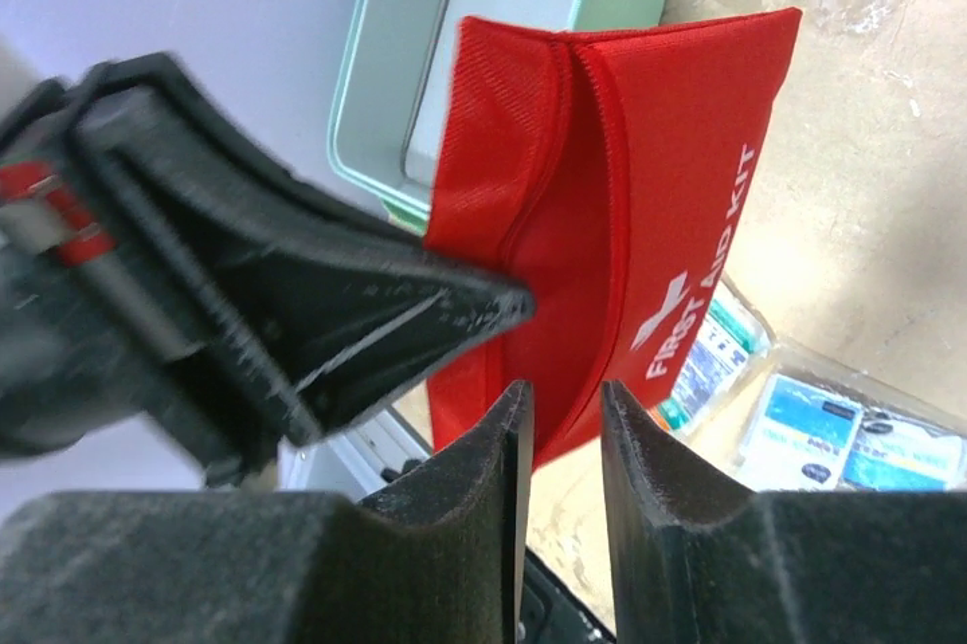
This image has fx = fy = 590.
Q1. What's the fingertip-to-target distance if the target is the red pouch at (606,124)?
A1. 6.8 centimetres.

